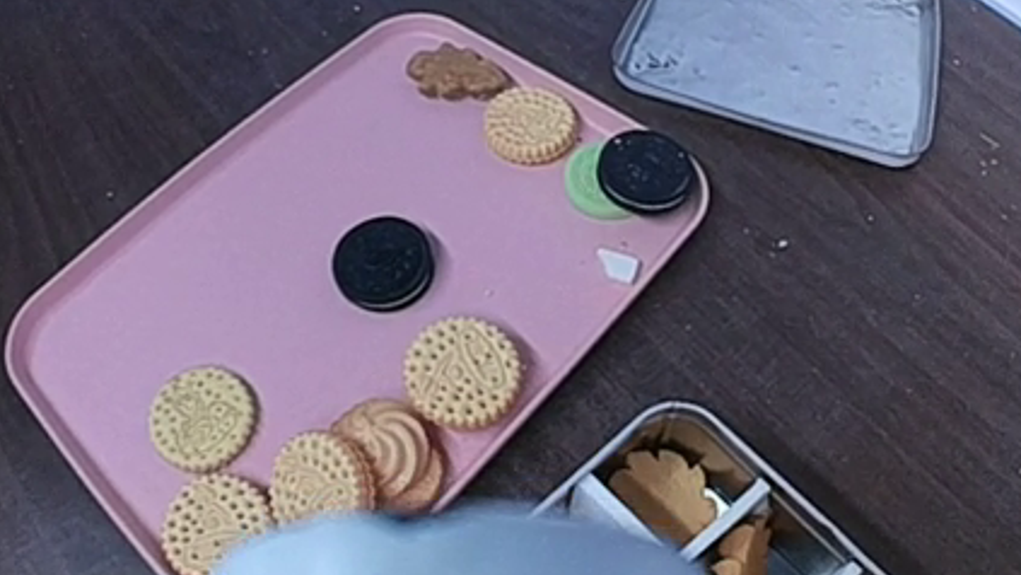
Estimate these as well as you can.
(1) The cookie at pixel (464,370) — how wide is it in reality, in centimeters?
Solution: approx. 4.9 centimeters
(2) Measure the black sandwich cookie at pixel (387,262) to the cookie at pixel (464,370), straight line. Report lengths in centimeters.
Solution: approx. 6.9 centimeters
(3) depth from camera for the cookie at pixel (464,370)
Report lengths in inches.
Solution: approx. 12.8 inches
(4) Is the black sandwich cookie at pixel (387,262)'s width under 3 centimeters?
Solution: no
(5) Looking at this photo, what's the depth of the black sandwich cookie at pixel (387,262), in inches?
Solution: approx. 14.3 inches
